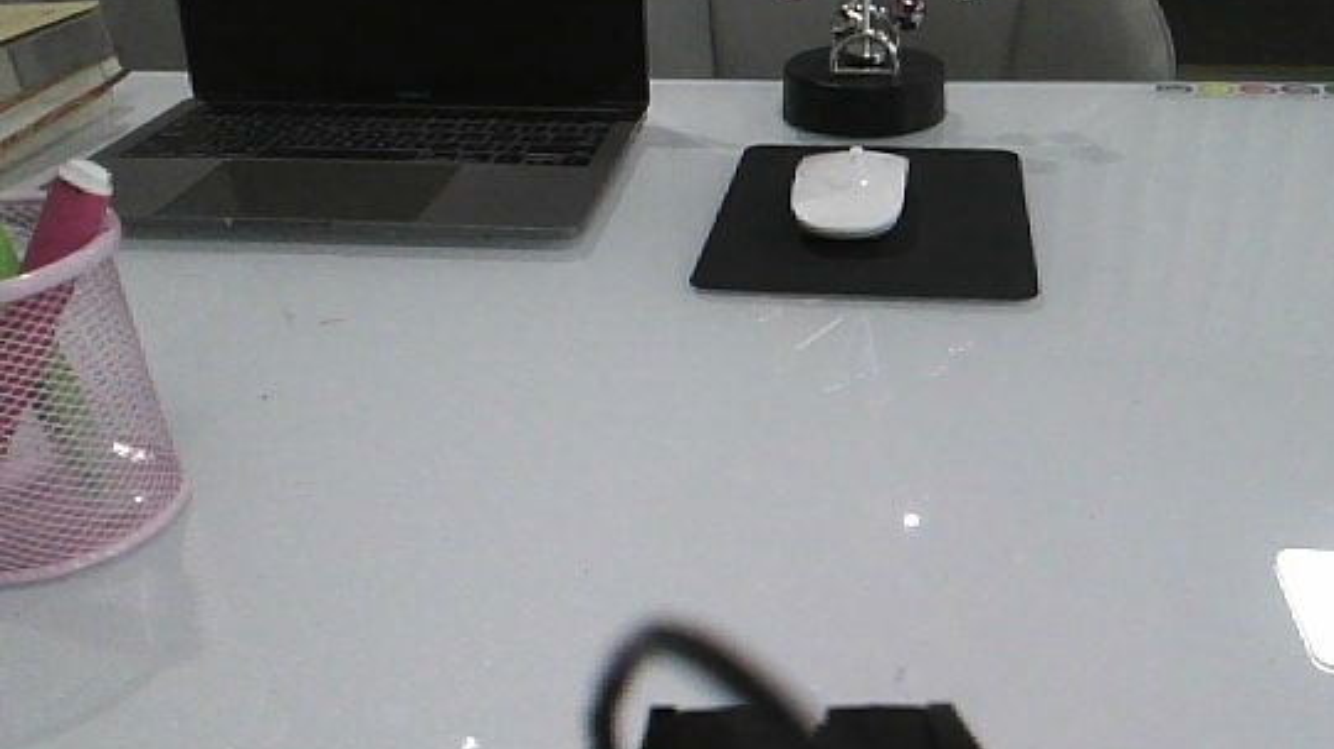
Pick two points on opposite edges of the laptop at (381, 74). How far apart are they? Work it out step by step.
Actual size ≈ 29.7 cm
Edges: (191, 74), (646, 74)
Apparent size = 646 − 191 = 455 px
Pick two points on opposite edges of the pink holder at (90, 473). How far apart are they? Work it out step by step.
Actual size ≈ 10.4 cm
Edges: (93, 241), (93, 562)
Apparent size = 562 − 241 = 321 px
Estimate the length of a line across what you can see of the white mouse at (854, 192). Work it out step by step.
Actual size ≈ 5.6 cm
Edges: (791, 192), (902, 192)
Apparent size = 902 − 791 = 111 px
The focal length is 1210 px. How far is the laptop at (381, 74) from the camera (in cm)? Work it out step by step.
Distance = focal length × actual size / apparent size = 1210 × 29.7 / 455 = 79.0 cm
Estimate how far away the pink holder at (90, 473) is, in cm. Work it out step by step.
Distance = focal length × actual size / apparent size = 1210 × 10.4 / 321 = 39.2 cm
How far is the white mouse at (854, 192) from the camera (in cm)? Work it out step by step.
Distance = focal length × actual size / apparent size = 1210 × 5.6 / 111 = 61.0 cm
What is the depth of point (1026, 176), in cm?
69.2
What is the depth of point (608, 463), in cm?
44.5
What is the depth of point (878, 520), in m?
0.414
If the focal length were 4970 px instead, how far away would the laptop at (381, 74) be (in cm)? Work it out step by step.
Distance = focal length × actual size / apparent size = 4970 × 29.7 / 455 = 324.4 cm
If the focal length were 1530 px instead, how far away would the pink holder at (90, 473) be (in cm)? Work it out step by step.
Distance = focal length × actual size / apparent size = 1530 × 10.4 / 321 = 49.6 cm
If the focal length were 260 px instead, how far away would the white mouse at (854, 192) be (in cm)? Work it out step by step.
Distance = focal length × actual size / apparent size = 260 × 5.6 / 111 = 13.1 cm
